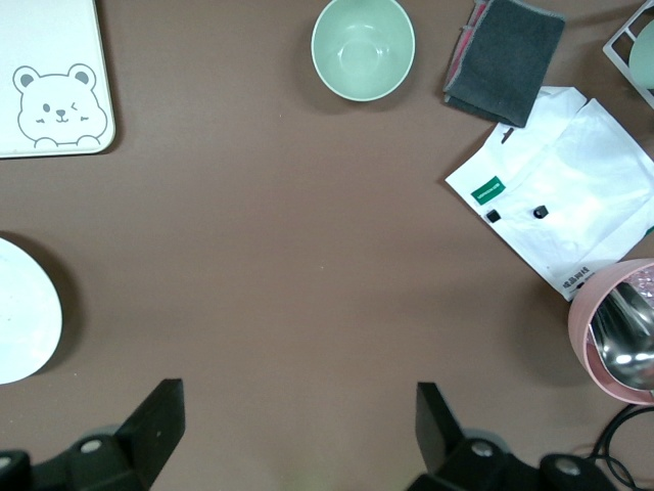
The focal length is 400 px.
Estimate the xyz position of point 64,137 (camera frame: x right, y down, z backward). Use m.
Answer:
(-0.351, -0.145, -0.519)

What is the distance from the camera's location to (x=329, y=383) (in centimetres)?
61.0

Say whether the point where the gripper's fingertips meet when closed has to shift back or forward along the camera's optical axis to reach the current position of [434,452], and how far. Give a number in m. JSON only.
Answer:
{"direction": "back", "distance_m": 0.043}

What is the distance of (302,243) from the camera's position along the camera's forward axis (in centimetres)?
56.1

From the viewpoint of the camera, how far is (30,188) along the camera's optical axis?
538 millimetres

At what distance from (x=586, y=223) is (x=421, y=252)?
9.27 inches

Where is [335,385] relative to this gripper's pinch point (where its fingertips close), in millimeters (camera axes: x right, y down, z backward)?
(20, 153, -447)

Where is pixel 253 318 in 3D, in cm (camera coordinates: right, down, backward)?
(-11.2, 10.6, -58.5)

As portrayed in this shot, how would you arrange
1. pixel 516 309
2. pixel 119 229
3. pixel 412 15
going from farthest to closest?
1. pixel 516 309
2. pixel 119 229
3. pixel 412 15

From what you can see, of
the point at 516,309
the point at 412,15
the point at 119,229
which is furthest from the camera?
the point at 516,309

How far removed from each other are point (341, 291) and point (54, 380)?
1.517 feet

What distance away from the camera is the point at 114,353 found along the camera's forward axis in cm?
59.3

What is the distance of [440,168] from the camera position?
541 mm

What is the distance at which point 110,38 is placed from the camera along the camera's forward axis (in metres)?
0.499

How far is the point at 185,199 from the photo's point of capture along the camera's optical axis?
54.5 centimetres

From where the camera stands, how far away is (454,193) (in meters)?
0.549

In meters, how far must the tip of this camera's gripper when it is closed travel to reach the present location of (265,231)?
0.409

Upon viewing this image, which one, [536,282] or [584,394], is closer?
[536,282]

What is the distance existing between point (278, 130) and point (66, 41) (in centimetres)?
28.6

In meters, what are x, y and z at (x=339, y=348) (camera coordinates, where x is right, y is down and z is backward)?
(0.015, 0.153, -0.597)

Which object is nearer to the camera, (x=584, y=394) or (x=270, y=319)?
(x=270, y=319)

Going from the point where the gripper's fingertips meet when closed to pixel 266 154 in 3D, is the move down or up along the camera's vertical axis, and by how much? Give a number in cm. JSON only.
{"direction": "up", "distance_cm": 18.4}

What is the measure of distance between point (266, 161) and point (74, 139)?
25.5 centimetres

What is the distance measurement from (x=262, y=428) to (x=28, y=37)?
0.628 m

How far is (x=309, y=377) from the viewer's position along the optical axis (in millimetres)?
607

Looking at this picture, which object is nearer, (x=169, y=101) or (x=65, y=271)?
(x=169, y=101)

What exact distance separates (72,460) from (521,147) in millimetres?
571
